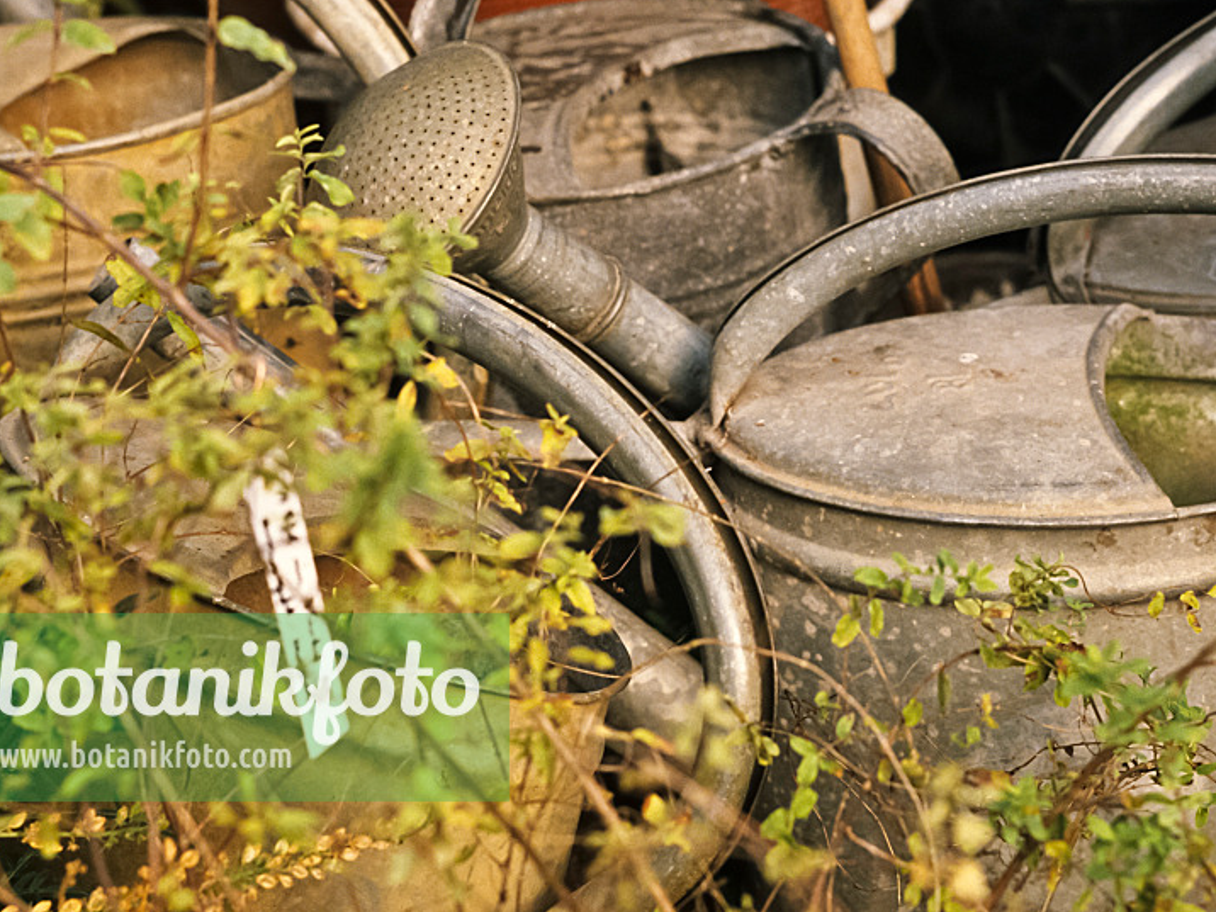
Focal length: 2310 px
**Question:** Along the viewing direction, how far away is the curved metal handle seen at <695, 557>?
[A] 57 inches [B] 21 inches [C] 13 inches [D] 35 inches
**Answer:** [D] 35 inches

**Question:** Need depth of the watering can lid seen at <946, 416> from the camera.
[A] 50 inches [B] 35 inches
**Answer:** [B] 35 inches

